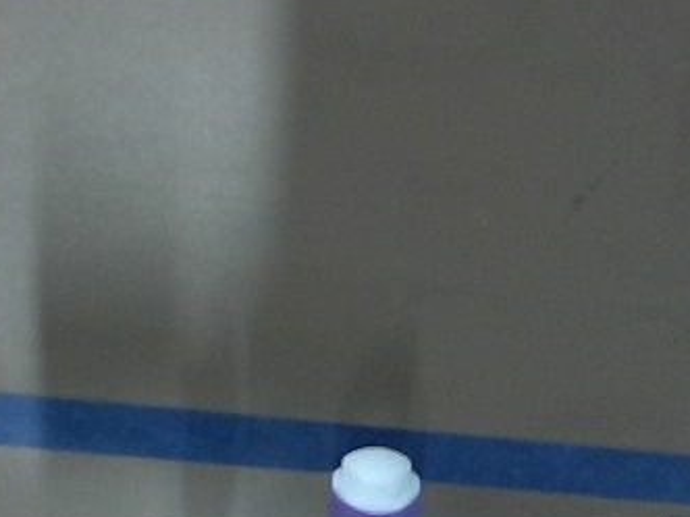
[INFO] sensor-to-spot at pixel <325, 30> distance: 16 cm.
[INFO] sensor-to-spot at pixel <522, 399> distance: 17 cm.
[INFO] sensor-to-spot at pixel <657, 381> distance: 17 cm.
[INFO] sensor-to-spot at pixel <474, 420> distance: 17 cm.
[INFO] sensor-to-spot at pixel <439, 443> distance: 17 cm.
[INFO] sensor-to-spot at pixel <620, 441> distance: 18 cm.
